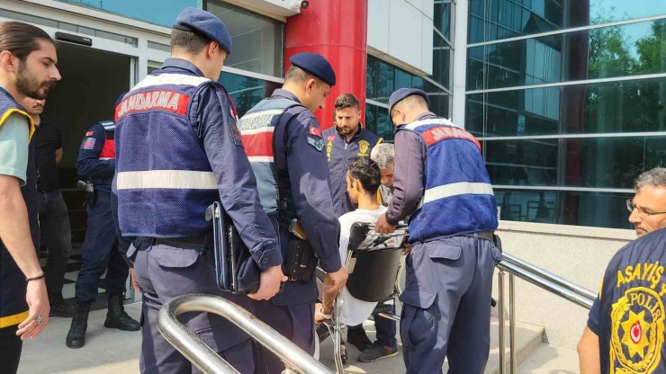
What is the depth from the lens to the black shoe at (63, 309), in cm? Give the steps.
Opposite edges: (50, 308), (74, 308)
Real span across the line of sight ≈ 20.4 cm
Apparent span = 74 - 50 = 24 px
Focal length ≈ 510 px
Depth = focal length * real span / apparent span = 510 * 20.4 / 24 = 433.5 cm
